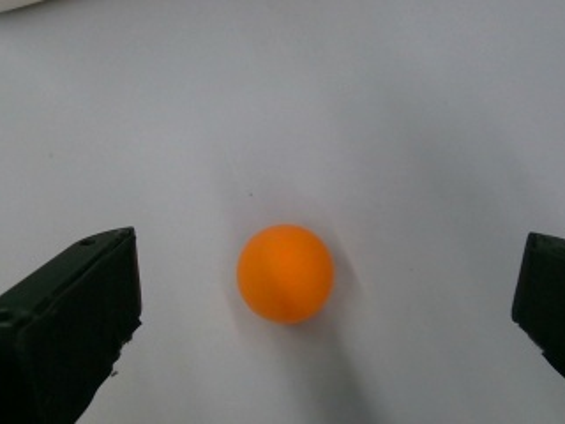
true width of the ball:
4 cm
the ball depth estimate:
14 cm
